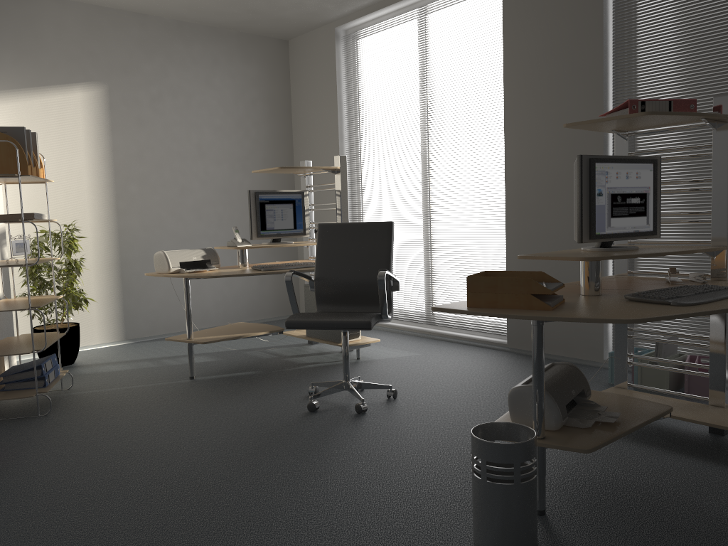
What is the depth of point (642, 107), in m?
2.85
